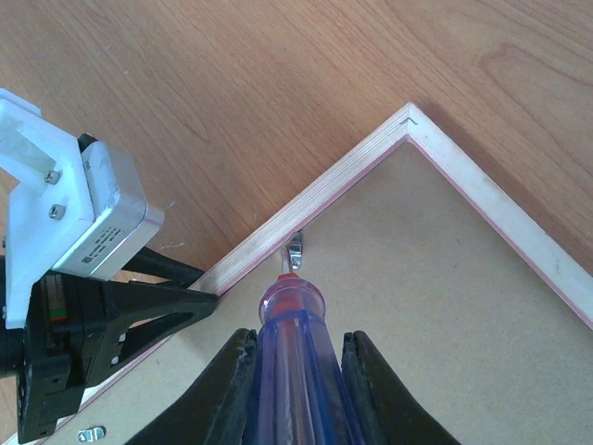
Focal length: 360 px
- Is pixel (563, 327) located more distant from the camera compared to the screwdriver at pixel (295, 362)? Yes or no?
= Yes
